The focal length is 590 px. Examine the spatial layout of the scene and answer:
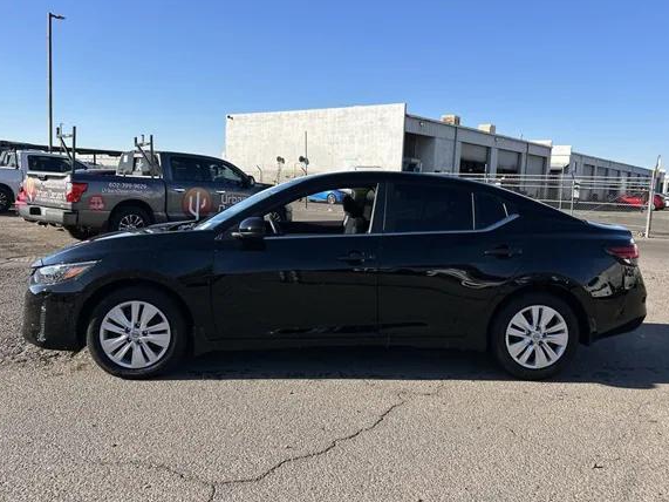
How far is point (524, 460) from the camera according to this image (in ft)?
11.1

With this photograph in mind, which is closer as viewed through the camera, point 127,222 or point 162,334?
point 162,334

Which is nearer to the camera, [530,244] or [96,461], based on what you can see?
[96,461]

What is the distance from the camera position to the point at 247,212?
176 inches

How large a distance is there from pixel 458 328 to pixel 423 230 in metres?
0.80

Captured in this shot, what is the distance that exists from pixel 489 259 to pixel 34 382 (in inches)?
137

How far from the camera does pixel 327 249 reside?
443 centimetres

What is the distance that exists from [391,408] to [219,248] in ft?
5.49

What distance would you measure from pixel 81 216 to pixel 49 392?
689 cm

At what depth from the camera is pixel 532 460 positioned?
340cm

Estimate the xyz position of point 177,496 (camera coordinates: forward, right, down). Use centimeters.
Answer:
(291, -77, 120)

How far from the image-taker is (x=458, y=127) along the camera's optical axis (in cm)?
4584

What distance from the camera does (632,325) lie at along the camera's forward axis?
4823 mm

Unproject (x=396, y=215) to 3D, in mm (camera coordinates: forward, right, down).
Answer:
(4611, 483, -279)

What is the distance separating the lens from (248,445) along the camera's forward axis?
3.47 m

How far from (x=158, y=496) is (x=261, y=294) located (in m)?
1.71

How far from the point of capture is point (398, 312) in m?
4.49

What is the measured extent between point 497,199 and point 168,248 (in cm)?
258

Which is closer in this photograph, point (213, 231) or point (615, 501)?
point (615, 501)

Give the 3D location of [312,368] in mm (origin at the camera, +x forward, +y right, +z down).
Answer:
(4765, -179, 944)

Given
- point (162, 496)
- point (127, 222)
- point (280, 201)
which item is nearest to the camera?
point (162, 496)

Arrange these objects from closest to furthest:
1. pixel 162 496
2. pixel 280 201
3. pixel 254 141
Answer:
pixel 162 496 → pixel 280 201 → pixel 254 141

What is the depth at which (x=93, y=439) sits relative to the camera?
3467 millimetres
